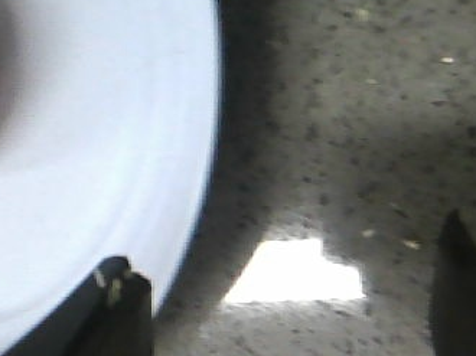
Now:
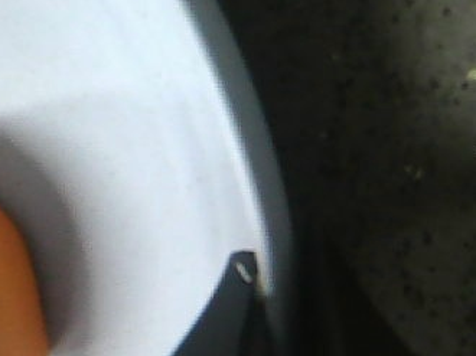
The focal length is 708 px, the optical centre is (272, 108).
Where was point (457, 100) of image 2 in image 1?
out of view
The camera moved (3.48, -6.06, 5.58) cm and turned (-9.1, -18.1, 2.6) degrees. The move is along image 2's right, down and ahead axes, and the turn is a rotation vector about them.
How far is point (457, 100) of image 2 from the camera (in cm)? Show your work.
In image 1: out of view, so can't triangulate
Estimated depth: about 11.8 cm
